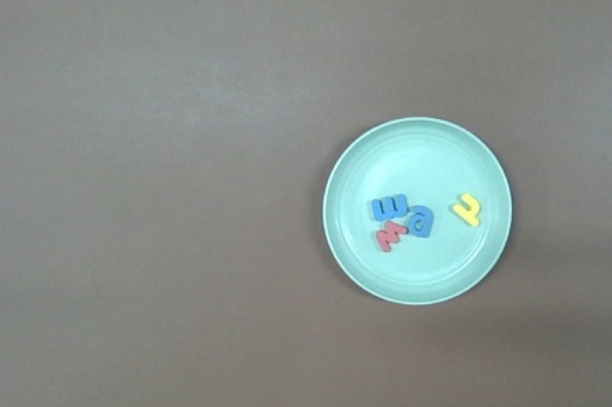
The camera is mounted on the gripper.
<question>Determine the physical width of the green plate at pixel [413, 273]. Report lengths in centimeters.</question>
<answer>approximately 20.0 centimeters</answer>
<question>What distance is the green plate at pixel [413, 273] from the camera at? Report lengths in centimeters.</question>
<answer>approximately 59.4 centimeters</answer>
